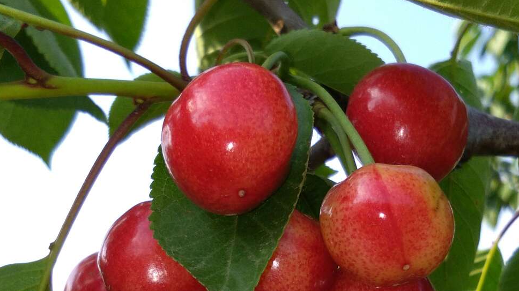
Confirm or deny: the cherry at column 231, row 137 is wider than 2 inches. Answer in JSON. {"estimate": false}
